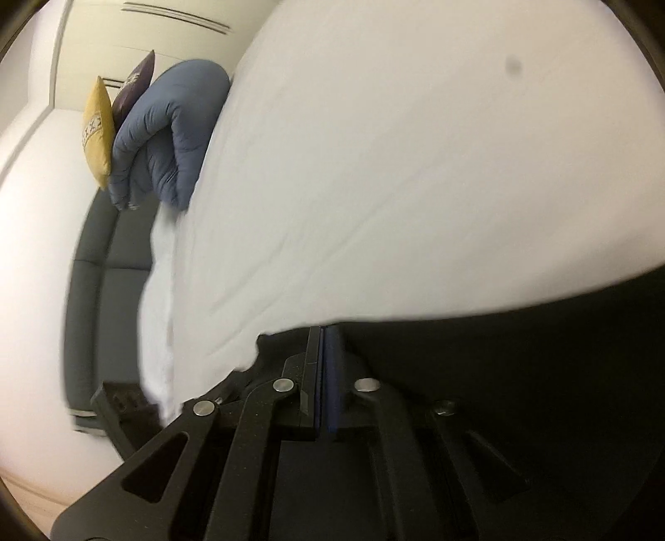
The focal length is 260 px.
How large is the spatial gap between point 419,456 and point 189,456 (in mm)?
58

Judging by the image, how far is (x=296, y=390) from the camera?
0.080 meters

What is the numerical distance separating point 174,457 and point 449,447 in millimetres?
78

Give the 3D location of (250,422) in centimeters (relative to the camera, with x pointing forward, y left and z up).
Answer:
(6.2, 2.3, -4.0)

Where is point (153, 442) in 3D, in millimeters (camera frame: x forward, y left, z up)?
(49, 51, -46)

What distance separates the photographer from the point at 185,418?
0.060 metres

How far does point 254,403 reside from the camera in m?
0.071

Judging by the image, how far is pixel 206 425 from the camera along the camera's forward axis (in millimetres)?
59

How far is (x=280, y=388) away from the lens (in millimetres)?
80

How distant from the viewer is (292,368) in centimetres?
9.6

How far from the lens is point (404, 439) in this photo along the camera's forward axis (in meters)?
0.056

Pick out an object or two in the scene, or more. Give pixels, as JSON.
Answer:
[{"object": "yellow pillow", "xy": [97, 129]}, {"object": "blue blanket", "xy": [166, 133]}]

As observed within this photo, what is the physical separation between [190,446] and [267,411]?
0.026 metres

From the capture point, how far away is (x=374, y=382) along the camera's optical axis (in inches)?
3.20

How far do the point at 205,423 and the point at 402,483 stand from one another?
2.20 inches
